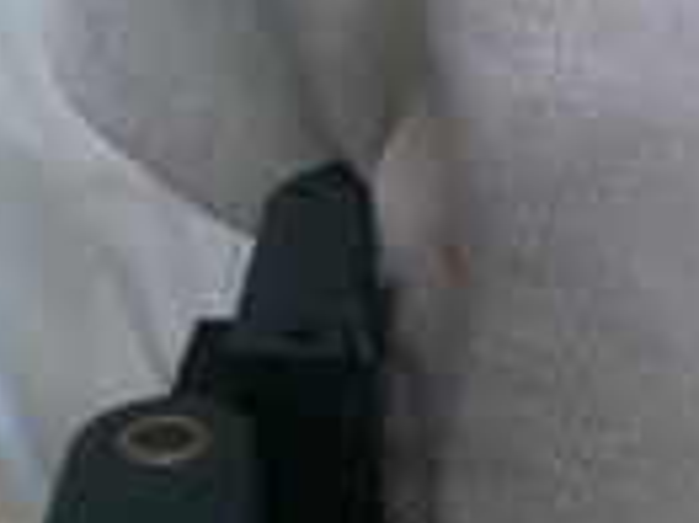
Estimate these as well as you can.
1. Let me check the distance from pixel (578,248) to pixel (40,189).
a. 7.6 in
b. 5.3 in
b
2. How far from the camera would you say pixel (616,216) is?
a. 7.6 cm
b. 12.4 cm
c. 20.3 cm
a
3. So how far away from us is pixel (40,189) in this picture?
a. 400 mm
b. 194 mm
b
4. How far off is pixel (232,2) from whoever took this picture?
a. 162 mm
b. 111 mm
b
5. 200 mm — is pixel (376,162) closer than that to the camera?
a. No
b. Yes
b
